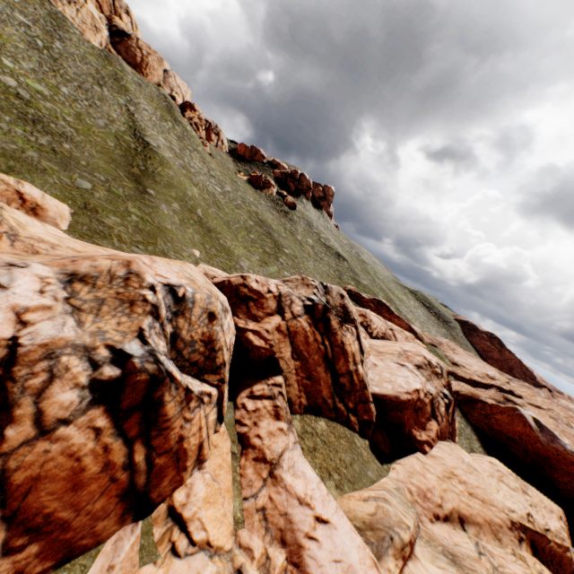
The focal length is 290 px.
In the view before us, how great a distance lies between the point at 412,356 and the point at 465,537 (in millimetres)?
15782

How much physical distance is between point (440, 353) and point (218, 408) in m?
51.3

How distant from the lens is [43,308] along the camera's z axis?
29.3 feet

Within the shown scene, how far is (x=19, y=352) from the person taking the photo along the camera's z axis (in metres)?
7.82

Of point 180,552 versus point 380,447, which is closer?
point 180,552

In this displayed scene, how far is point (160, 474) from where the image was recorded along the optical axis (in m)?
11.1

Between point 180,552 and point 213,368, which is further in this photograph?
point 213,368

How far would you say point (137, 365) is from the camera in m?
9.95

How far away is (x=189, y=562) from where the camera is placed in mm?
10555

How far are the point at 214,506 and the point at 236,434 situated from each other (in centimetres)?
403

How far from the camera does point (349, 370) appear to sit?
77.0 feet

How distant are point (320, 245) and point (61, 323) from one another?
177ft

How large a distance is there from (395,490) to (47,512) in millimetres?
18437

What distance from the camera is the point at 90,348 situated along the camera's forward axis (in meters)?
9.37

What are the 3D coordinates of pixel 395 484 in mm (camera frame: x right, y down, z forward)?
(7343, 13437, 19500)

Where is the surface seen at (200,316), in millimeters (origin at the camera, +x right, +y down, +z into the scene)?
(-4203, 1416, 13938)

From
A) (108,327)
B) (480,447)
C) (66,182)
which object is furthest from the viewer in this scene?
(480,447)

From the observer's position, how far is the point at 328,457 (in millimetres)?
18797

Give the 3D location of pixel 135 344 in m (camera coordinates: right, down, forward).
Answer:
(-5.40, 2.07, 10.26)

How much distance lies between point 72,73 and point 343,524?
51.3 m

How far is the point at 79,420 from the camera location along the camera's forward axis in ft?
28.1

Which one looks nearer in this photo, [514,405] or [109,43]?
[514,405]

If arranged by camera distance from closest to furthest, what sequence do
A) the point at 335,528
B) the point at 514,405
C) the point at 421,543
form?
the point at 335,528, the point at 421,543, the point at 514,405
